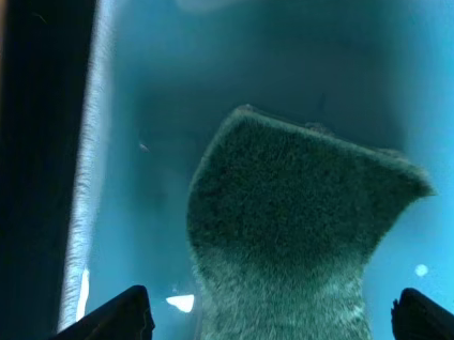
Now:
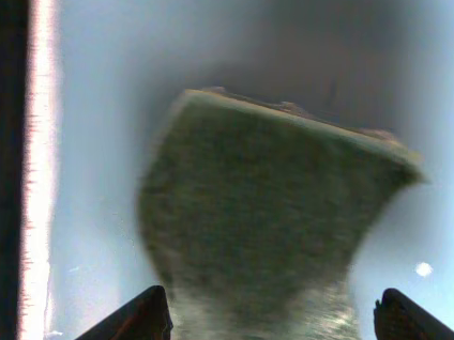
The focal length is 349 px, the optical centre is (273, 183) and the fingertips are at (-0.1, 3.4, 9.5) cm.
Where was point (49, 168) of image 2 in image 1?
[96, 172]
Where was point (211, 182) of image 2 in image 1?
[255, 189]
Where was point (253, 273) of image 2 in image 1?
[286, 268]
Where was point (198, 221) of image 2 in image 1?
[242, 223]
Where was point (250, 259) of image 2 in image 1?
[284, 256]
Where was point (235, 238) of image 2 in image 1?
[272, 238]
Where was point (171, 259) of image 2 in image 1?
[215, 255]
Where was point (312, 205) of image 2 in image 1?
[340, 212]
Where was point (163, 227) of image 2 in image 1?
[210, 227]
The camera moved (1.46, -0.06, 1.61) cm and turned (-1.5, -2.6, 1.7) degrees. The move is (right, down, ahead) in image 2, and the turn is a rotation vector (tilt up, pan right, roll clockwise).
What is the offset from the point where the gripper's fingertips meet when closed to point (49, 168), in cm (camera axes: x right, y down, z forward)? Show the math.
Same point in image 1: (96, 172)
Lens distortion: small
Without the rotation = (96, 172) rotated by (1.5, 2.6, -1.7) degrees = (115, 168)
Disparity in x = 115 - 49 = 66 px
Pixels from centre = 115 - 273 = -158 px
Depth = (focal length * move right - pixels from centre * move ahead) / disparity = (349 * 1.46 - (-158) * 1.61) / 66 = (509.54 - (-254.38)) / 66 = 763.92 / 66 = 11.6 cm
Right of the camera = (x - centre x) * depth / focal length = (49 - 273) * 11.6 / 349 = -7.4 cm
Down from the camera = (y - centre y) * depth / focal length = (168 - 183) * 11.6 / 349 = -0.5 cm
From the fingertips = (right, down, depth) - fingertips = (-7.4, -0.5, 11.6) - (-0.1, 3.4, 9.5) = (-7.3, -3.9, 2.1) cm
Between the fingers? no
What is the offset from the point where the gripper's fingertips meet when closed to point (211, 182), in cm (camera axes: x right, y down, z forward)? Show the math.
Same point in image 1: (255, 189)
Lens distortion: small
Without the rotation = (255, 189) rotated by (1.5, 2.6, -1.7) degrees = (271, 180)
Disparity in x = 271 - 211 = 60 px
Pixels from centre = 271 - 273 = -2 px
Depth = (focal length * move right - pixels from centre * move ahead) / disparity = (349 * 1.46 - (-2) * 1.61) / 60 = (509.54 - (-3.22)) / 60 = 512.76 / 60 = 8.5 cm
Right of the camera = (x - centre x) * depth / focal length = (211 - 273) * 8.5 / 349 = -1.5 cm
Down from the camera = (y - centre y) * depth / focal length = (182 - 183) * 8.5 / 349 = 0.0 cm
From the fingertips = (right, down, depth) - fingertips = (-1.5, 0.0, 8.5) - (-0.1, 3.4, 9.5) = (-1.4, -3.4, -1.0) cm
Between the fingers? no
